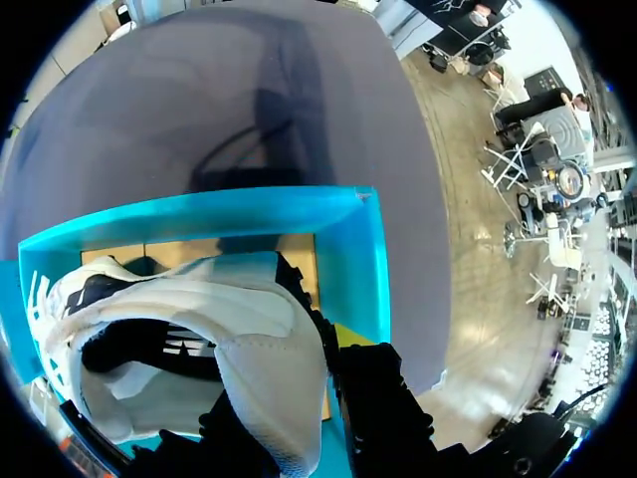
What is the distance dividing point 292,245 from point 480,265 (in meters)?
1.84

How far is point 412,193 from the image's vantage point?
29.2cm

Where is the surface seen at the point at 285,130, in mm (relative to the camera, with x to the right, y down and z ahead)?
(-42, -149, 248)

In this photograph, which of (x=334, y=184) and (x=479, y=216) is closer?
(x=334, y=184)

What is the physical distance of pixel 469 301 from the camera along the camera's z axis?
4.430 feet

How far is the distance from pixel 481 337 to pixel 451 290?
6.386 ft

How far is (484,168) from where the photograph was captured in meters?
1.48

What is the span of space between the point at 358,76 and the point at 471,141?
6.397 ft

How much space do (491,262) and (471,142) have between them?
3.762 ft

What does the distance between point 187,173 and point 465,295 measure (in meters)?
1.81

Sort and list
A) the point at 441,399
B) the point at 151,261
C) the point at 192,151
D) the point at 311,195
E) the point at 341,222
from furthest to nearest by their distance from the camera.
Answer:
the point at 441,399, the point at 192,151, the point at 151,261, the point at 341,222, the point at 311,195

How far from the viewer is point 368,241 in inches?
4.69

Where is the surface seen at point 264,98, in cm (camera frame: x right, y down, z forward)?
(-7.5, -20.8, 24.2)

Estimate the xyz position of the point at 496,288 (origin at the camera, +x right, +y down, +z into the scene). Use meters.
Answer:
(1.769, 0.439, 1.485)

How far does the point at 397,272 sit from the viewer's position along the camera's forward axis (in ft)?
0.91

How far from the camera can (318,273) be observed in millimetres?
238

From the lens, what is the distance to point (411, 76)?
1.31 m

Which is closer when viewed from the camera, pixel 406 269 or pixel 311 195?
pixel 311 195

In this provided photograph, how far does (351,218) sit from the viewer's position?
138 millimetres

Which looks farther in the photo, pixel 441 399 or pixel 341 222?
pixel 441 399

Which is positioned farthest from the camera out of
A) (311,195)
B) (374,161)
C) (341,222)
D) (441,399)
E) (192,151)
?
(441,399)

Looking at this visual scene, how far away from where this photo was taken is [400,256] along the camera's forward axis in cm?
28.0

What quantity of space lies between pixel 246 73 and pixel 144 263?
1.019 feet
